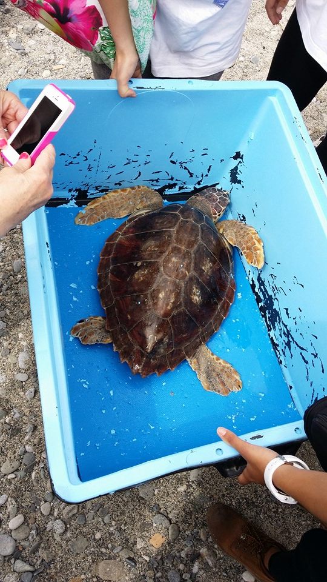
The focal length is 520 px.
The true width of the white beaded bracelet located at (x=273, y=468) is 6 cm.
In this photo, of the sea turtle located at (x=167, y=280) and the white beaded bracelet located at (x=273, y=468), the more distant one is the sea turtle.
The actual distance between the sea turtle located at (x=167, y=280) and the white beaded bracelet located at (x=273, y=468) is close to 40 cm.
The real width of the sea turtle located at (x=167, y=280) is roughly 35 cm.
